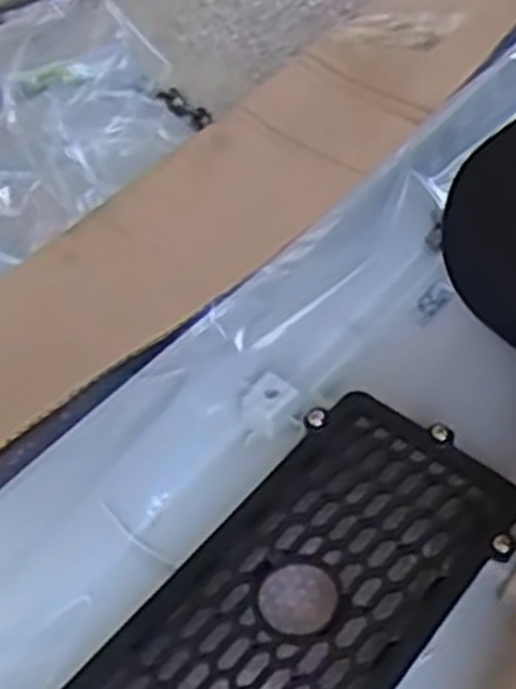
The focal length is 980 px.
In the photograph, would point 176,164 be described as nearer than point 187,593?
No

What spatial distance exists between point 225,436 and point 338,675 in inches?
6.32

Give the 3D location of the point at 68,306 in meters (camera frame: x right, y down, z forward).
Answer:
(-0.111, -0.023, 0.583)

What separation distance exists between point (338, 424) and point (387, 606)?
0.362 ft

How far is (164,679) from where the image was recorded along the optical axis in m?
0.47

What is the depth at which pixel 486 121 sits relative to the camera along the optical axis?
2.205ft

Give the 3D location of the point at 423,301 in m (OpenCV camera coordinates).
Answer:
(0.112, -0.030, 0.653)

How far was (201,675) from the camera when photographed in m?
0.47

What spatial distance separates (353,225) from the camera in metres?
0.61

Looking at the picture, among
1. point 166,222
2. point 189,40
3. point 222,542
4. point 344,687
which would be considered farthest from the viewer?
point 189,40

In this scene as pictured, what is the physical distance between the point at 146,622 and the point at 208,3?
689 mm

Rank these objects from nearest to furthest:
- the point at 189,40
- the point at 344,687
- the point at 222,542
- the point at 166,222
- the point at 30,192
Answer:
1. the point at 344,687
2. the point at 222,542
3. the point at 166,222
4. the point at 30,192
5. the point at 189,40

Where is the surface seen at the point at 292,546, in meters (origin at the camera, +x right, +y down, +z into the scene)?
(0.018, 0.103, 0.509)

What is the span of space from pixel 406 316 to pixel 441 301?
0.03 meters

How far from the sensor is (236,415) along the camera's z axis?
57.7 cm

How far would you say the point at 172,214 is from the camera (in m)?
0.62

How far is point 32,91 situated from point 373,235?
34.8 cm

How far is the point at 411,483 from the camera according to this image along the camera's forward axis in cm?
52.8

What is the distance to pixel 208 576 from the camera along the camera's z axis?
1.643 ft

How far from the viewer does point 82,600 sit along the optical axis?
51.5 cm

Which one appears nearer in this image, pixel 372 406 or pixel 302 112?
pixel 372 406

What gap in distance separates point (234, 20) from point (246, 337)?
51.4 centimetres

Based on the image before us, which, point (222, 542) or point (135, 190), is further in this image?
point (135, 190)
